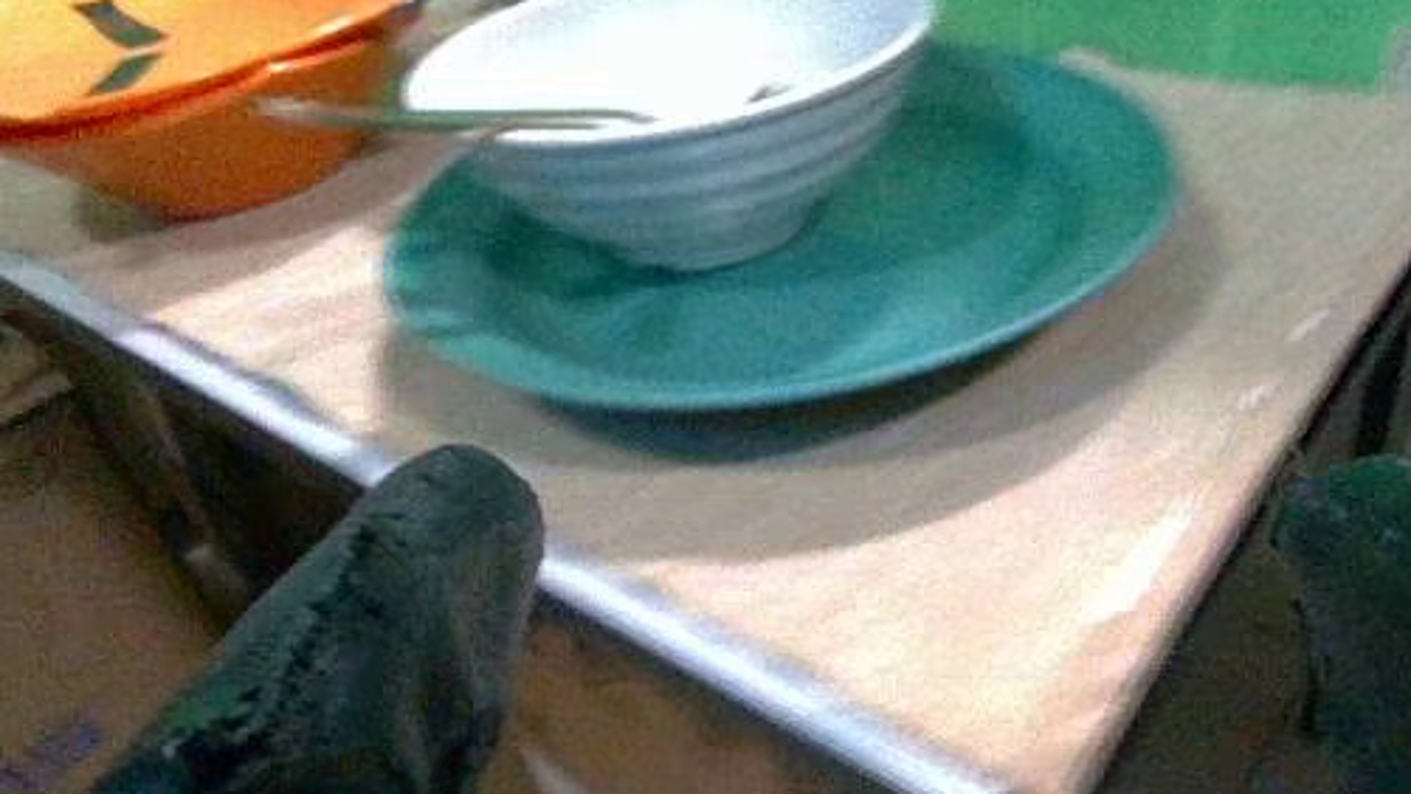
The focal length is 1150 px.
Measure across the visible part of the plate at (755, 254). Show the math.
Real size ≈ 20.3 cm
Endpoints: (424, 337), (1173, 151)
Size in pixels = √((1173 − 424)² + (337 − 151)²) = 772 px
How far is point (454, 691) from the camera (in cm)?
7.9
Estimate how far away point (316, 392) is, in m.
0.327
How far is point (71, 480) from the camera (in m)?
0.740
